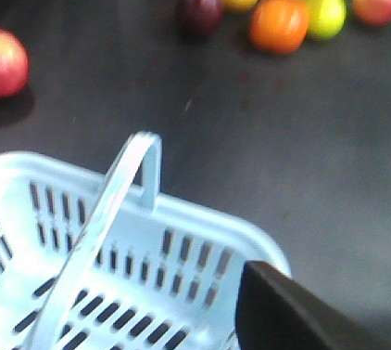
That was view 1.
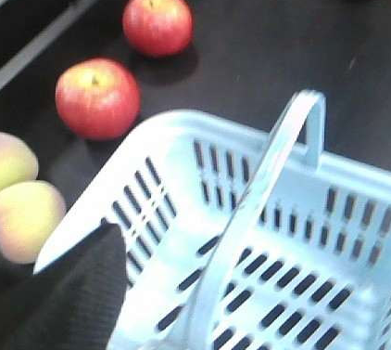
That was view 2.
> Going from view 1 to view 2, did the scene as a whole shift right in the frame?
yes
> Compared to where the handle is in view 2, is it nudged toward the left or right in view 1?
left
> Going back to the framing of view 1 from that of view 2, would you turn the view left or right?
right
